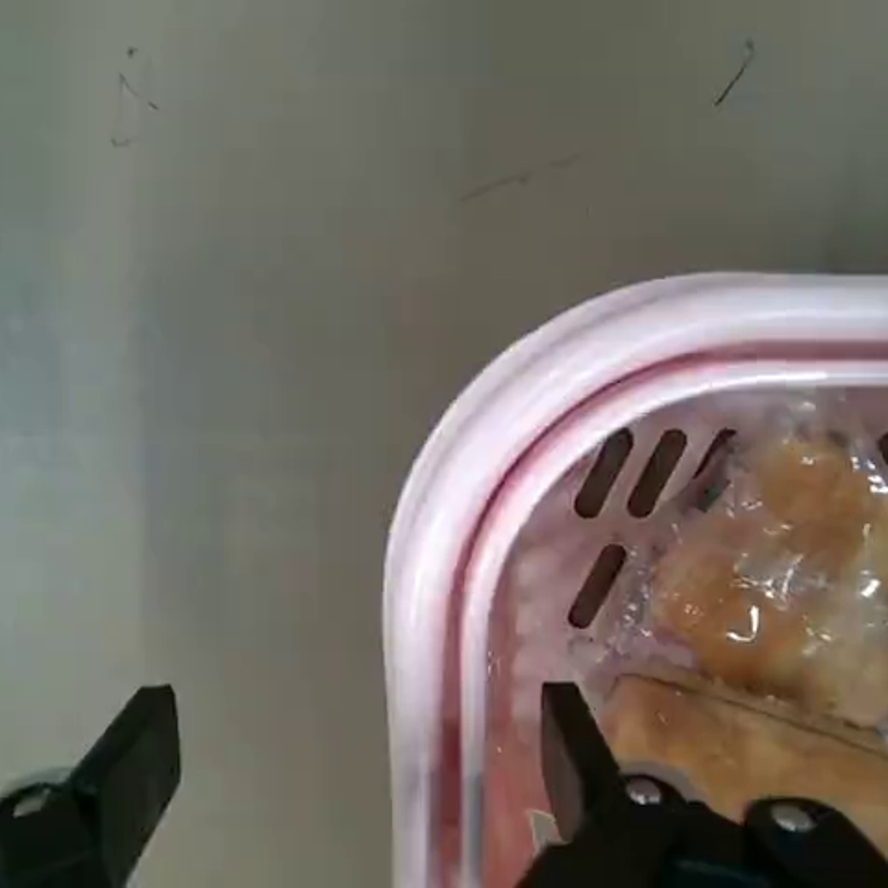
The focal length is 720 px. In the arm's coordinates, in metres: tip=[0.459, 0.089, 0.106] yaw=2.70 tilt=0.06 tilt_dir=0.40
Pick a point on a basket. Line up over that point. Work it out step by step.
Basket: at (579, 430)
Spot straight below the gripper: (391, 555)
Error right in the picture: about 0.046 m
Error up in the picture: about 0.058 m
Picture right, in the arm's axes = (cos(yaw), sin(yaw)) = (cos(2.70), sin(2.70)) = (-0.904, 0.427)
Picture up, in the arm's axes = (-sin(yaw), cos(yaw)) = (-0.427, -0.904)
Move = error right * picture right + error up * picture up = 0.046 * (-0.904, 0.427) + 0.058 * (-0.427, -0.904) = (-0.066, -0.033) m
Target = tip + move = (0.459, 0.089) + (-0.066, -0.033) = (0.393, 0.056) m
Length of the move = sqrt((-0.066)^2 + (-0.033)^2) = 0.074 m
Lined up already (within 0.02 m)? 0.074 >= 0.02, so no
